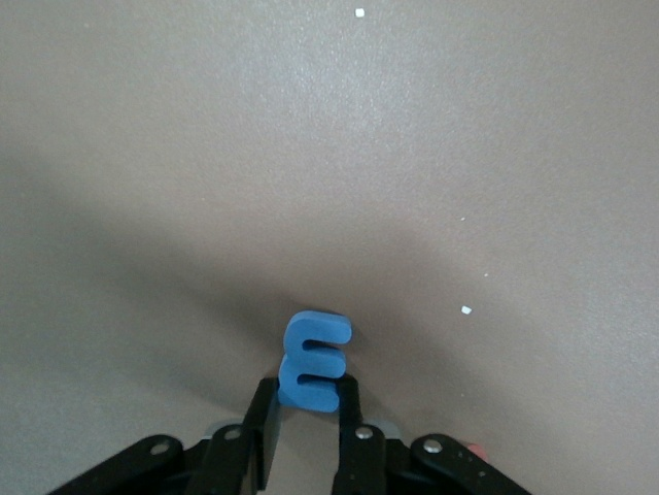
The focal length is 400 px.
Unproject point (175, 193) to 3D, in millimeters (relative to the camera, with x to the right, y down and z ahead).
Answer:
(-57, -21, 146)

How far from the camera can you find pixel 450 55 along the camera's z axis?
136mm

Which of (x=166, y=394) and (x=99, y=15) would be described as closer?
(x=99, y=15)

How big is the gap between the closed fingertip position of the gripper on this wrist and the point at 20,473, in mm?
124

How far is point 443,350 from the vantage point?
0.505 feet

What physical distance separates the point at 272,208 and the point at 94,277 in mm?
74

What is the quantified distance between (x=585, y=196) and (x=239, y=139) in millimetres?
126

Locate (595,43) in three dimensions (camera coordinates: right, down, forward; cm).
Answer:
(9.0, -7.1, 13.5)

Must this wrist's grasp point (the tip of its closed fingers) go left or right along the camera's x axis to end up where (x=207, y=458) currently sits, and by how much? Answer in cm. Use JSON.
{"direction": "left", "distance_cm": 2.2}

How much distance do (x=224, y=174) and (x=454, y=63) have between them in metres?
0.09

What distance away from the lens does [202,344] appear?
0.510ft

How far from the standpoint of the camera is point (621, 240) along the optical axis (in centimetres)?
14.5

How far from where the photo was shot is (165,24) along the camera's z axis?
13.6 cm

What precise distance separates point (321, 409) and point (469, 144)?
11.2cm

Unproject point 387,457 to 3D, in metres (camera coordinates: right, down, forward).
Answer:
(0.016, 0.058, 0.112)

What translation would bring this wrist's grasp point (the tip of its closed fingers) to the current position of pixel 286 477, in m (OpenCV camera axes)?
(-0.009, 0.032, 0.000)

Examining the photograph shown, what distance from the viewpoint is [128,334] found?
0.509 ft

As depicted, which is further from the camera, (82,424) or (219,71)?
(82,424)

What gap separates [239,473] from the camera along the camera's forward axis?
0.09 m

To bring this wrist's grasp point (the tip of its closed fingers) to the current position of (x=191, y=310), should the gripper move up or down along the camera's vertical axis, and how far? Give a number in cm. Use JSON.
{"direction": "up", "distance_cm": 4.0}

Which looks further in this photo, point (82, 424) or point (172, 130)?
point (82, 424)

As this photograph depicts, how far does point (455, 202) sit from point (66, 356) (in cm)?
16.2

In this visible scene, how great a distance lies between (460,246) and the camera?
0.15 metres

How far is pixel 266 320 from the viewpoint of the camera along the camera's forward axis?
6.03 inches

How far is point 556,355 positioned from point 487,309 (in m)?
0.03
